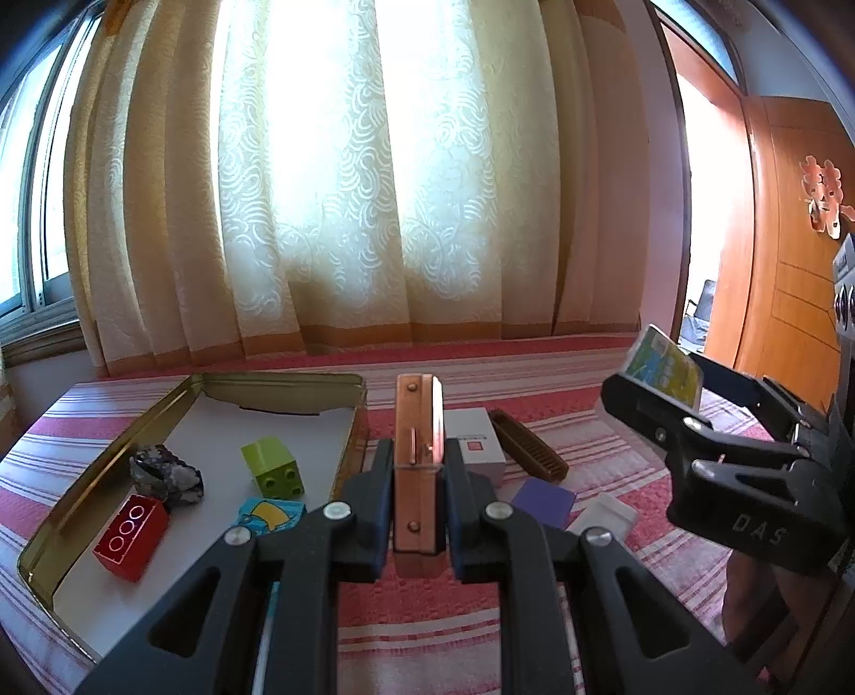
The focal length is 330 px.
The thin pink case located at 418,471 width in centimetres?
Around 1.5 cm, I'd say.
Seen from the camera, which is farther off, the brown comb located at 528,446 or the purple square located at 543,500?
That's the brown comb.
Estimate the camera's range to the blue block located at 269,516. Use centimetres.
Maybe 15.4 cm.
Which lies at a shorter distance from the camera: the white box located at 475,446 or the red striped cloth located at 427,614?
The nearer one is the red striped cloth.
